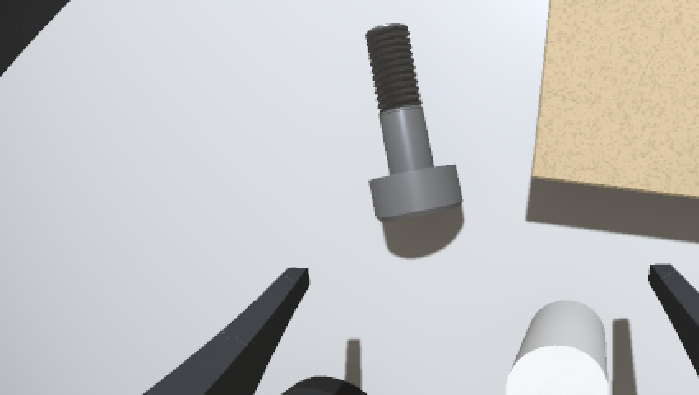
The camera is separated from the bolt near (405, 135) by 171 mm.
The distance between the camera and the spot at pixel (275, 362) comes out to 230 mm.
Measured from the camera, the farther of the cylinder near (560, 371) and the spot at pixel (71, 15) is the spot at pixel (71, 15).
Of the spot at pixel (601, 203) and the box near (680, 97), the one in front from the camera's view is the box near (680, 97).
